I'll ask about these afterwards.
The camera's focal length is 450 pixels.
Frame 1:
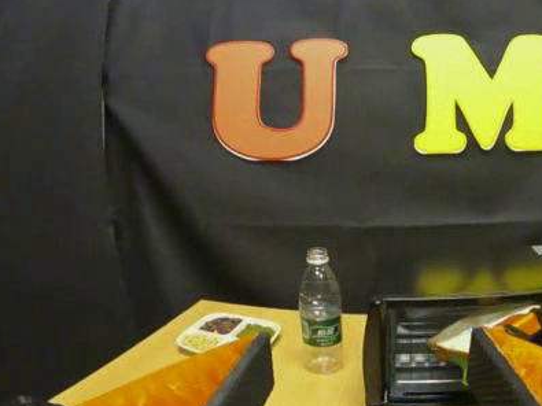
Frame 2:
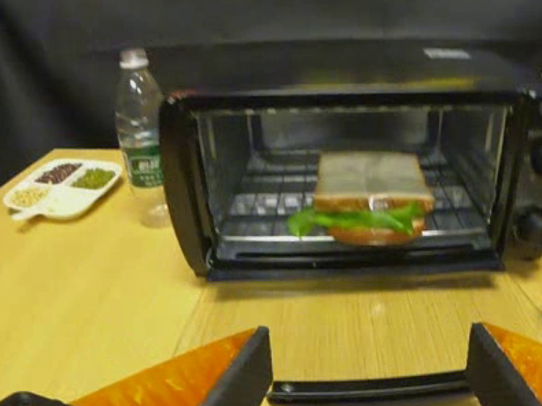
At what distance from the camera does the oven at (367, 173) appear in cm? 38.9 centimetres
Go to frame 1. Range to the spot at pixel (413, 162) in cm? 86.7 centimetres
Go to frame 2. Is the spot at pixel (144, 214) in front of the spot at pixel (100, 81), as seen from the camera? Yes
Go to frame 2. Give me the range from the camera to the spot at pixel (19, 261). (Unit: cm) 45.5 centimetres
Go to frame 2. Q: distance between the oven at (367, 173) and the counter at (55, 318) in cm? 33.7 centimetres
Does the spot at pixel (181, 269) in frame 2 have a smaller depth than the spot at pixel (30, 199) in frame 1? Yes
